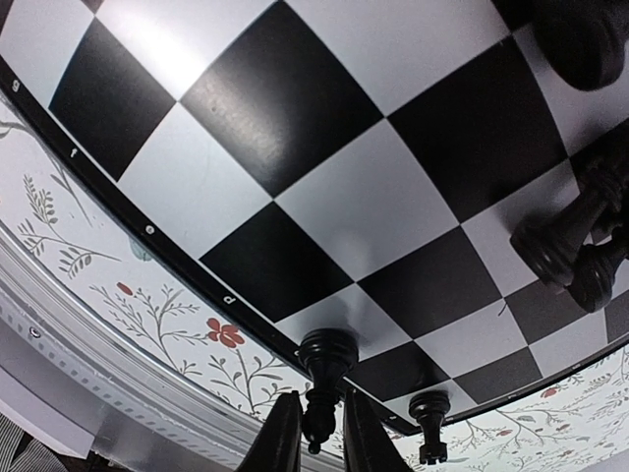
Question: 60 mm: is the black rook at [428, 418] farther than that from the camera? Reply YES or NO.
Answer: YES

Question: For this image, is the camera closer to pixel [480, 83] or not, when compared with pixel [461, 440]? Reply YES or NO.
Answer: YES

Question: Length of the straight line joining the black rook at [428, 418] and pixel [480, 83]?
Answer: A straight line from the black rook at [428, 418] to pixel [480, 83] would be 121 mm long.

Question: At what distance from the camera does pixel [166, 225] appear?
Answer: Pixel [166, 225] appears at a camera distance of 86 mm.

Question: What is the distance between the camera and pixel [170, 324]?
Answer: Pixel [170, 324] sits 140 mm from the camera.

Question: I need to know which is nearer the camera, pixel [203, 336] or pixel [432, 429].
Answer: Checking pixel [203, 336] against pixel [432, 429], the one with less depth is pixel [432, 429].

